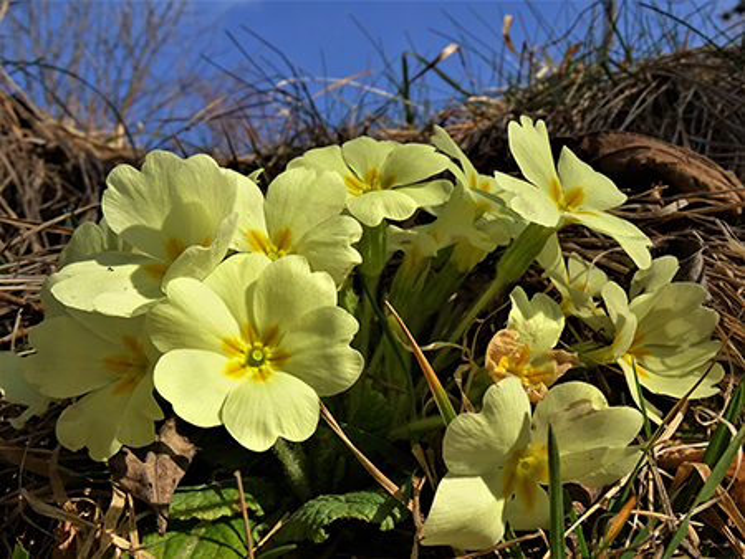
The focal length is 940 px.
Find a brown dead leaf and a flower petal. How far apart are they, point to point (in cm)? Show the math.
Brown dead leaf: at (154, 468), depth ≈ 14.8 cm
Flower petal: at (168, 200), depth ≈ 14.5 cm
Offset in the image plane ≈ 4.2 cm
Depth offset = 14.8 - 14.5 = 0.3 cm
Total distance = sqrt(offset in the image plane^2 + depth offset^2) = sqrt(4.2^2 + 0.3^2) = 4.2 cm
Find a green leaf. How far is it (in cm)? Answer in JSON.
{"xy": [341, 510], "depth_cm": 13.9}
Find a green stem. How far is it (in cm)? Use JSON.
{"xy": [504, 277], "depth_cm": 16.2}
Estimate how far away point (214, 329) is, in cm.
13.4
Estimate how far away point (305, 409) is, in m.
0.129
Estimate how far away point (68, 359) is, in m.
0.146
